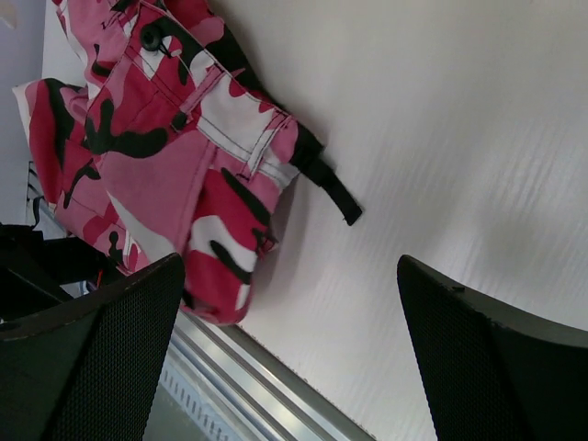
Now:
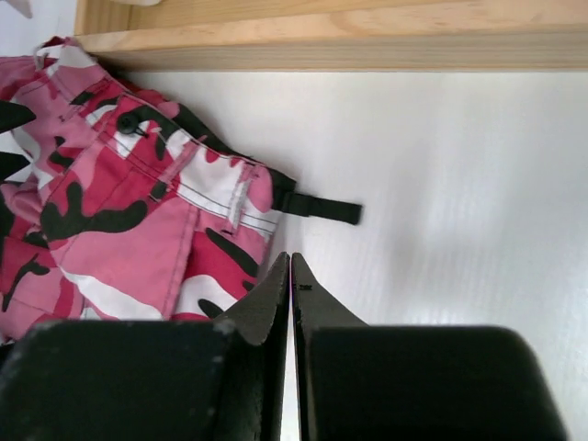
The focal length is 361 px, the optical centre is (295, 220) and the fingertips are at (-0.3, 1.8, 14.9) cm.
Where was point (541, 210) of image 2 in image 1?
out of view
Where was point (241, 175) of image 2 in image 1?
[269, 122]
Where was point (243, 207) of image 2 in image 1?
[265, 154]
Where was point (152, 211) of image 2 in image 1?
[172, 142]
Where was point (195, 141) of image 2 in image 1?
[220, 67]
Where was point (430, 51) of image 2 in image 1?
out of view
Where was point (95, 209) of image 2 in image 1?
[121, 129]
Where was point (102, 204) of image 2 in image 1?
[127, 125]
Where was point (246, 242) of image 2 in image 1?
[260, 190]
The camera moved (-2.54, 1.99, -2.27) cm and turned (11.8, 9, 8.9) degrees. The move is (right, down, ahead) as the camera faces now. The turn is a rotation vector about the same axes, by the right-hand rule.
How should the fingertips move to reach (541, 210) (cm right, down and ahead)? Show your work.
Same point in image 1: out of view, so can't triangulate
Estimated depth ≈ 20.4 cm
Right of the camera ≈ 14.1 cm
Down from the camera ≈ -0.5 cm
From the fingertips = (right, down, depth) − fingertips = (14.1, -0.5, 20.4) − (-0.3, 1.8, 14.9) = (14.4, -2.3, 5.5) cm
Would the fingertips close on that exact spot? no
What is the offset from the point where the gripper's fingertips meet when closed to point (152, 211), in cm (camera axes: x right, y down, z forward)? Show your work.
Same point in image 1: (172, 142)
Lens distortion: small
Without the rotation = (172, 142) rotated by (-11.8, -9, -8.9) degrees = (102, 240)
Disparity in x = 102 − 152 = -50 px
Pixels from centre = 102 − 295 = -193 px
Depth = (focal length × move right − pixels from centre × move ahead) ÷ disparity = (361 × (-2.54) − (-193) × (-2.27)) ÷ (-50) = (-916.94 − 438.11) ÷ (-50) = -1355.05 ÷ (-50) = 27.1 cm
Right of the camera = (x − centre x) × depth ÷ focal length = (152 − 295) × 27.1 ÷ 361 = -10.7 cm
Down from the camera = (y − centre y) × depth ÷ focal length = (211 − 220) × 27.1 ÷ 361 = -0.7 cm
From the fingertips = (right, down, depth) − fingertips = (-10.7, -0.7, 27.1) − (-0.3, 1.8, 14.9) = (-10.4, -2.5, 12.2) cm
Would the fingertips close on that exact spot? no
